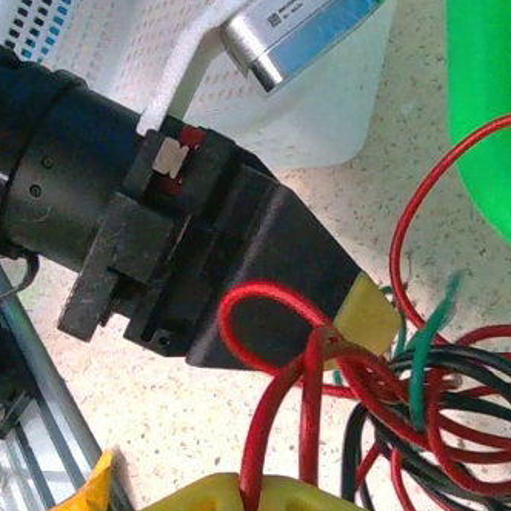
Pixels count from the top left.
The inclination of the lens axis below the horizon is 47°.
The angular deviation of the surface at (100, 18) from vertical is 16°.
